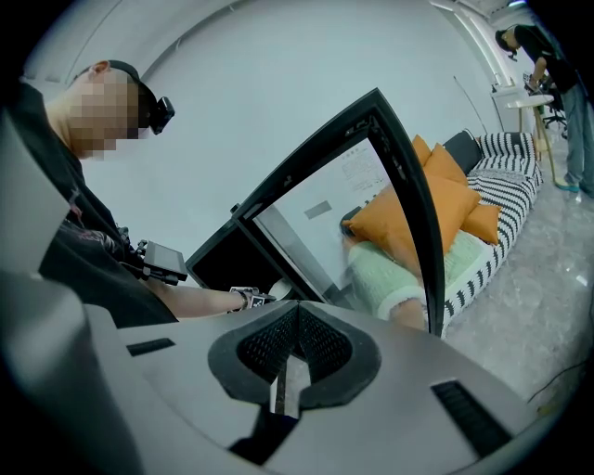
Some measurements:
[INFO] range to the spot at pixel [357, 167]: 18.5 centimeters
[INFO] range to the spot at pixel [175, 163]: 67.2 centimeters
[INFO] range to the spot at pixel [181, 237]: 80.7 centimeters
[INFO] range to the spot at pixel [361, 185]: 20.2 centimeters
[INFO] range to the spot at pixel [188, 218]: 78.2 centimeters
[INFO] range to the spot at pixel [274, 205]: 29.5 centimeters
